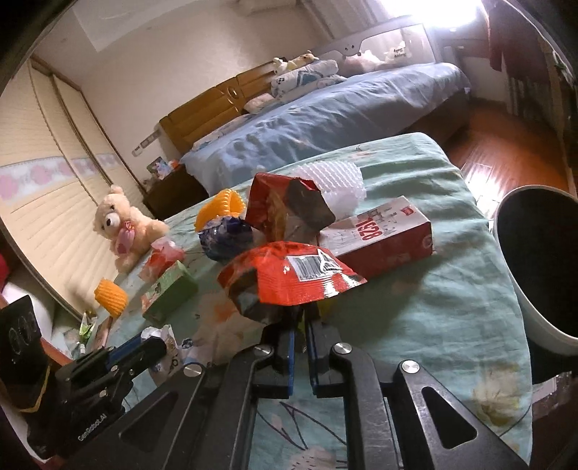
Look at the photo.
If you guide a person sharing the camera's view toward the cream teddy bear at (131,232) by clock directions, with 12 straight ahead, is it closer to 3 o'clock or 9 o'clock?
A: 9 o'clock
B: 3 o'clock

A

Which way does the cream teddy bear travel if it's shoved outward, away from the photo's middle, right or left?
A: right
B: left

B

